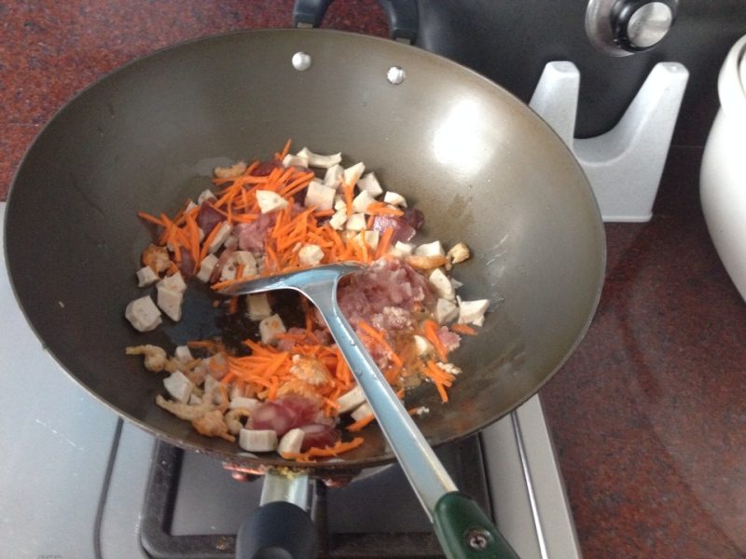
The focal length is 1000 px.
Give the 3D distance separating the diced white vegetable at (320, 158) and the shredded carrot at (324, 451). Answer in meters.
roughly 0.212 meters
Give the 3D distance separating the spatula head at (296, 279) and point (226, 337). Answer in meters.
roughly 0.053 meters
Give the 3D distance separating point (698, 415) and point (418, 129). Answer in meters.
roughly 0.241 meters
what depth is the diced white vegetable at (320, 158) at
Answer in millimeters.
roughly 633 millimeters
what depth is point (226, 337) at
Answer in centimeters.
roughly 57.6 centimeters
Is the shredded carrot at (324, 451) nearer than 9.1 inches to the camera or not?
no
